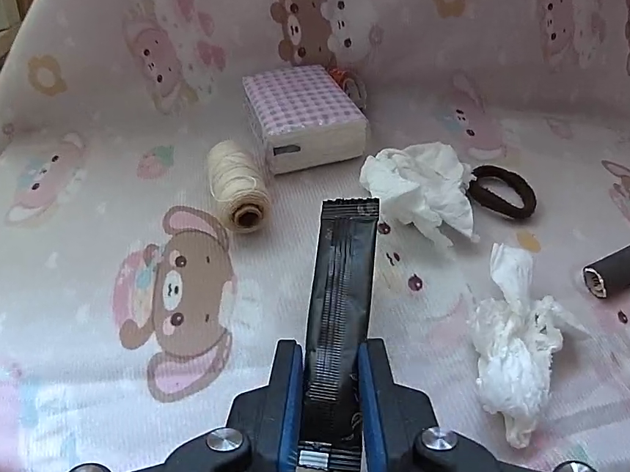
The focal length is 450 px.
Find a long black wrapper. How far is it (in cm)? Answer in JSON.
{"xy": [342, 290], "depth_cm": 14.3}
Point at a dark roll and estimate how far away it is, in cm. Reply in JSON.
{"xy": [618, 267], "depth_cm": 17.5}
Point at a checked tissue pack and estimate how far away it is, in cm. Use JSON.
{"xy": [303, 118], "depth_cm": 21.9}
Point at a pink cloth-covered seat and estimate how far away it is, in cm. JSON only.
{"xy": [50, 305], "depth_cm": 16.5}
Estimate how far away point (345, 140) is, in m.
0.228
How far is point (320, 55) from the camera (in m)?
0.271
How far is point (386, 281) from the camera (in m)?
0.182
